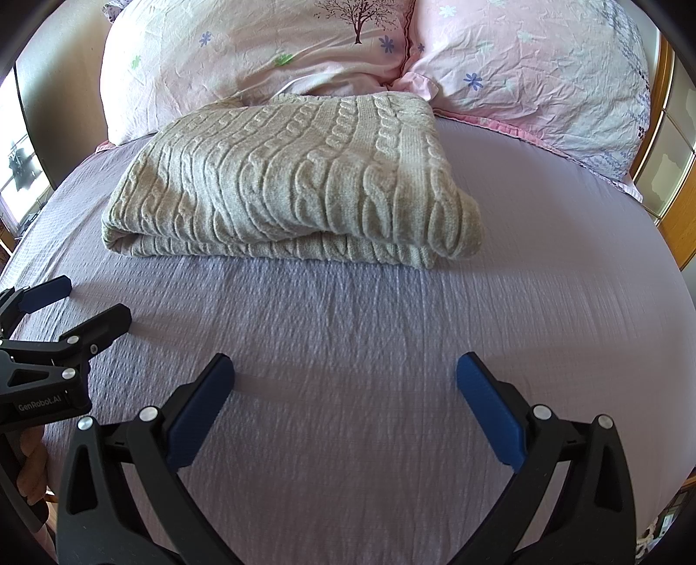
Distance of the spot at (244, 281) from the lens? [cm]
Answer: about 13.3 cm
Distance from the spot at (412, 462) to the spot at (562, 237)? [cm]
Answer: about 21.6 cm
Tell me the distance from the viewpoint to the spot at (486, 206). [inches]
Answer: about 7.4 in
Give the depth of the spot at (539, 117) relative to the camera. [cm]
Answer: about 24.3 cm
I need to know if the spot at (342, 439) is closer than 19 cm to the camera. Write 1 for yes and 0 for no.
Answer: 1
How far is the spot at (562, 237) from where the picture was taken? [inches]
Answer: about 6.9 in
